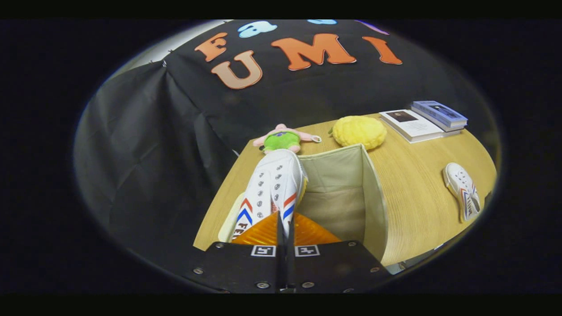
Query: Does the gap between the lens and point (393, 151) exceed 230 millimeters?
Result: Yep.
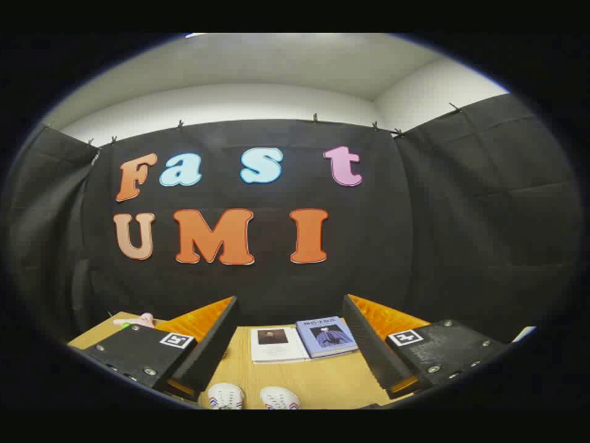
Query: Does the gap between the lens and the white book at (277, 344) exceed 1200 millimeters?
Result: Nope.
